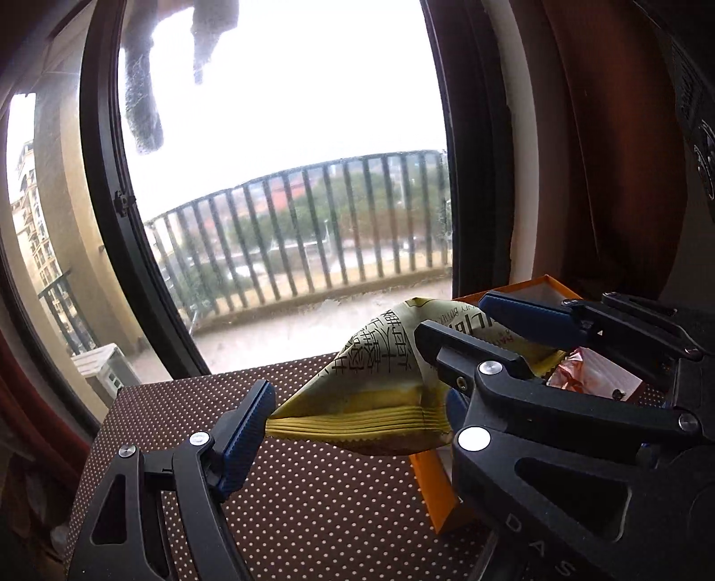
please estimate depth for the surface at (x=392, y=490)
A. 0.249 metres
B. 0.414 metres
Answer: A.
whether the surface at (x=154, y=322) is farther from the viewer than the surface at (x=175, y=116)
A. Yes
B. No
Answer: A.
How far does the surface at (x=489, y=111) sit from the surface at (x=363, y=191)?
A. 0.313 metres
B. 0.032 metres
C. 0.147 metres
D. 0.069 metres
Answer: A.
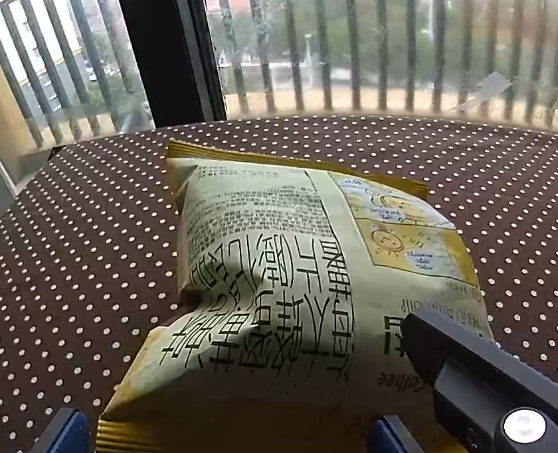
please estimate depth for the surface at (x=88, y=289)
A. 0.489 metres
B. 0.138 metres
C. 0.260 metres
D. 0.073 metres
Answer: C.
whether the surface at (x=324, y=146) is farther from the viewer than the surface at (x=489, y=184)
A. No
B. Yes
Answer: B.
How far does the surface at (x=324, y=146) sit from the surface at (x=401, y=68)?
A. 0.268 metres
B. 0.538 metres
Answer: A.
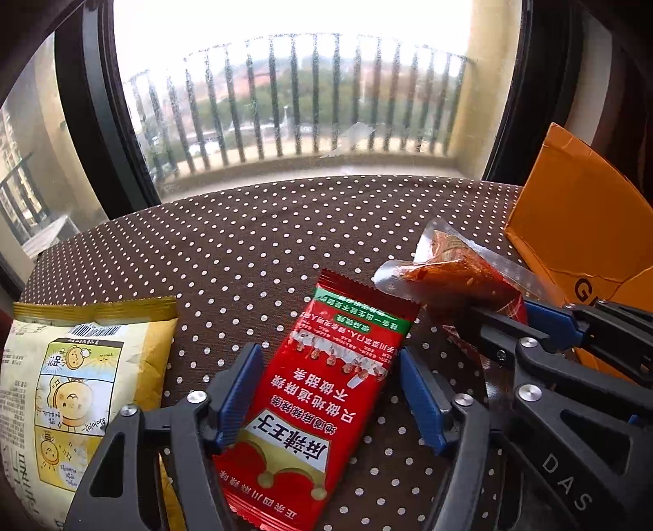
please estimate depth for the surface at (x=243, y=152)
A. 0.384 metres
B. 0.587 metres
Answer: A.
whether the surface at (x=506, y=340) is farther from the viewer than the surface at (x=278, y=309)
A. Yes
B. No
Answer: B.
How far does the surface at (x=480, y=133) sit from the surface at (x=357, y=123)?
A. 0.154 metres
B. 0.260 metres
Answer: B.
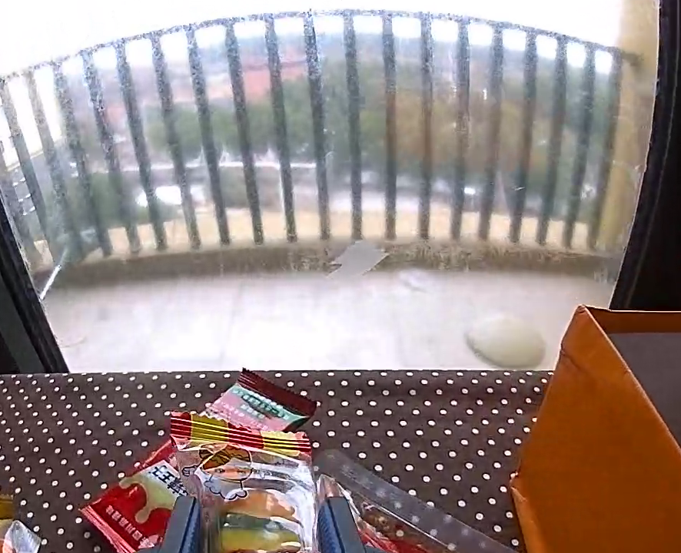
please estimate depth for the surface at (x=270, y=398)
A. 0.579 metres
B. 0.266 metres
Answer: B.
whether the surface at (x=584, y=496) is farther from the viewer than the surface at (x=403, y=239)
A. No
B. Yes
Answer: A.
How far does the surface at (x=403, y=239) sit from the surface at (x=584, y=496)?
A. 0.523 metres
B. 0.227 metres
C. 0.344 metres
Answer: C.
